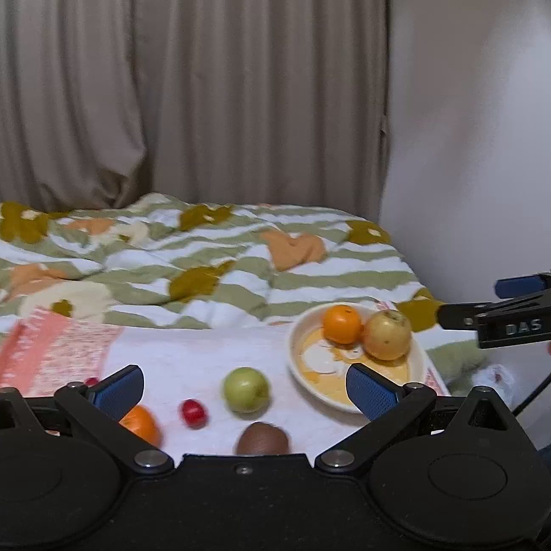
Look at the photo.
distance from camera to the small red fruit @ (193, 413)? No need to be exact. Depth: 34 centimetres.
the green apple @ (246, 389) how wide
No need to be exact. Best guess: 6 centimetres.
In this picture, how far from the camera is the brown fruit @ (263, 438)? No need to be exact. The depth is 29 centimetres.
